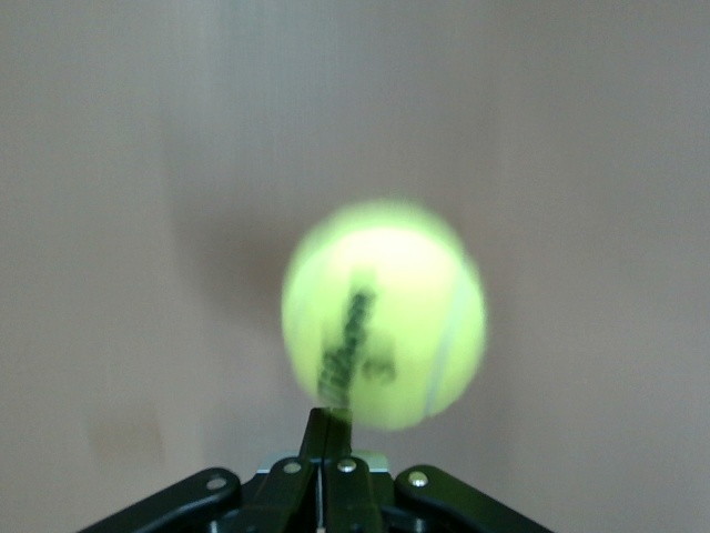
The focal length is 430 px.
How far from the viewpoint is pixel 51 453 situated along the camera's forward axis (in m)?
0.18

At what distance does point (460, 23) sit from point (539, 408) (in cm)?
16.6

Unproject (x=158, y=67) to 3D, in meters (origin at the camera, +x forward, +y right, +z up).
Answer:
(0.161, -0.076, 0.077)

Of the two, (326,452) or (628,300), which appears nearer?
(326,452)

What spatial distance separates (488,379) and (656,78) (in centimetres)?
14.3

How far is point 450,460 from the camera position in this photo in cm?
19.4

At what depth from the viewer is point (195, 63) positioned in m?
0.16

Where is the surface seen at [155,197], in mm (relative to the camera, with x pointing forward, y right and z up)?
(168, -80, 29)

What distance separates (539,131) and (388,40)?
7.1 centimetres

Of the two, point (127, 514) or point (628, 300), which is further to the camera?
point (628, 300)

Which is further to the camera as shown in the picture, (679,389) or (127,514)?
(679,389)

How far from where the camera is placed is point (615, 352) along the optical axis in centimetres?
19.2

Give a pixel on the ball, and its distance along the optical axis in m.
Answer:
(383,313), 0.128 m

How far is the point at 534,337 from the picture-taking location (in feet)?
0.62

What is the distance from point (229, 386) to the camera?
0.18 metres

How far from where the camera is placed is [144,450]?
7.22 inches

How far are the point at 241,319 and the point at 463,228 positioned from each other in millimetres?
99

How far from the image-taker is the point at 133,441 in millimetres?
183
